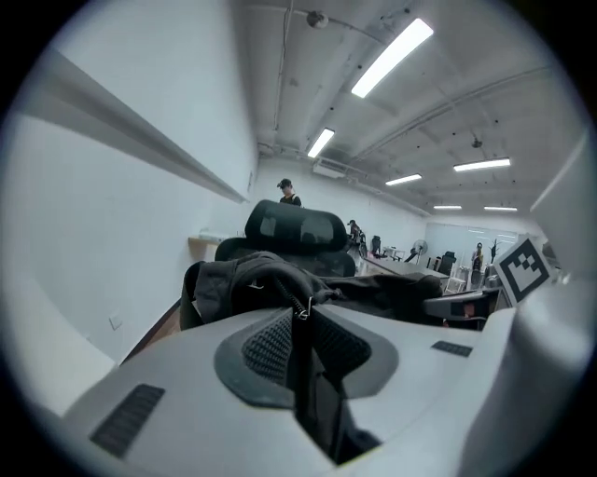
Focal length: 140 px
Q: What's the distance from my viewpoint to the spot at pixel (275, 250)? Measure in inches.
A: 18.5 in.
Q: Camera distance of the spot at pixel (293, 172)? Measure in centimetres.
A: 412.7 cm.
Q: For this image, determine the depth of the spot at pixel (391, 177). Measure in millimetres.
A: 4222 mm.
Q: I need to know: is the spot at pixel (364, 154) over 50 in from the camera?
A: Yes.
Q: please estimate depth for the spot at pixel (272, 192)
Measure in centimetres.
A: 410.7 cm.
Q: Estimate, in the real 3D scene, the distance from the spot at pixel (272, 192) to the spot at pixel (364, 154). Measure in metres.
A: 2.793 m.
